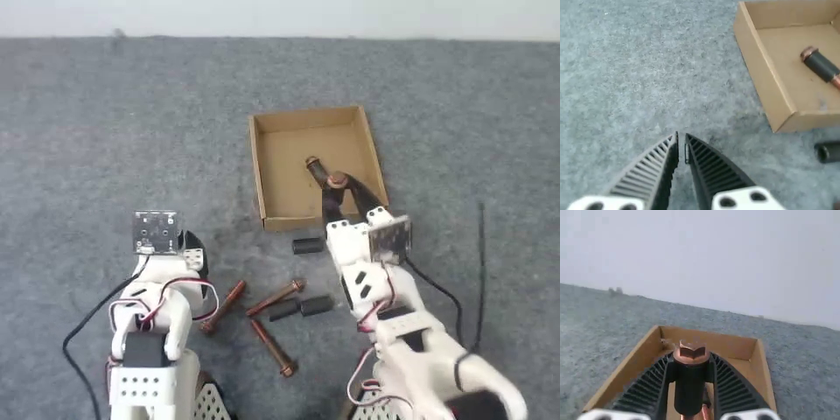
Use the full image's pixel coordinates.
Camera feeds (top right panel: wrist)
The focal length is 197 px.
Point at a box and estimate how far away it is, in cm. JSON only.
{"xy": [765, 83], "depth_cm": 16.9}
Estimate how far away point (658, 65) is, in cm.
20.2
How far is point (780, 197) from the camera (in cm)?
14.8
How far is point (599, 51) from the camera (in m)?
0.21
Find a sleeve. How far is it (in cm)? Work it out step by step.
Pixel: (827, 151)
Endpoints: (826, 141), (828, 162)
Size in pixels = sqrt((828 - 826)^2 + (162 - 141)^2) = 21 px
Physical size: about 1.7 cm
Distance = focal length * physical size / size in pixels = 197 * 1.7 / 21 = 15.9 cm
